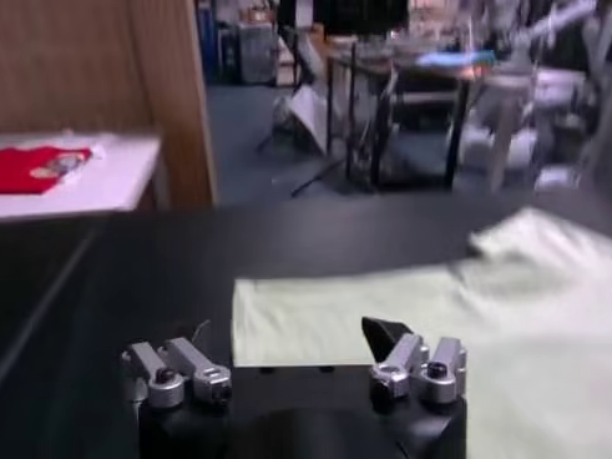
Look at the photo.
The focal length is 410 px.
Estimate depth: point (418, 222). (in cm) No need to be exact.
around 63 cm
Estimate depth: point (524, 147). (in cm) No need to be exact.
around 268 cm
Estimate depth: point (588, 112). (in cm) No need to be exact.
around 158 cm
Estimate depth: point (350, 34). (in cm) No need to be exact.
around 215 cm
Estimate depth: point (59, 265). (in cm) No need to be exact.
around 52 cm
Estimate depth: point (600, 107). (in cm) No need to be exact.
around 155 cm
